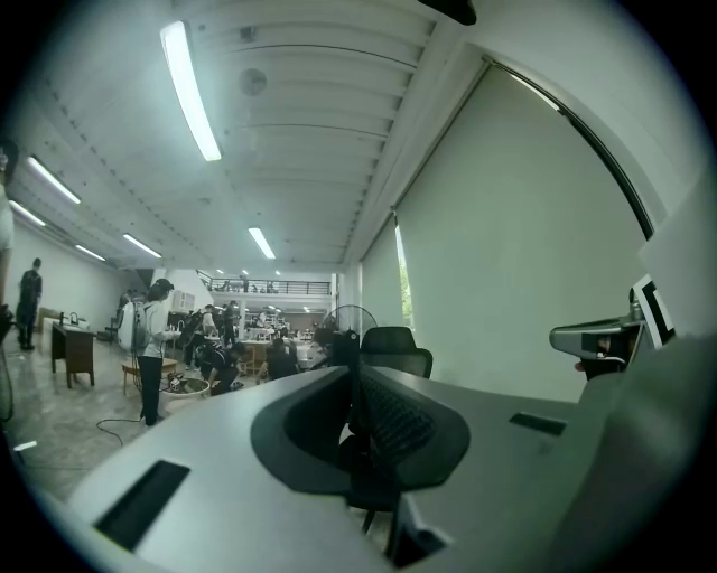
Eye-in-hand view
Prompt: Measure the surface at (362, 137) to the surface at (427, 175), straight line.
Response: 0.79 m

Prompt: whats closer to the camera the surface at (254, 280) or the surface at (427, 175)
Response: the surface at (427, 175)

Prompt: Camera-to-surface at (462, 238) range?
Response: 1.09 m

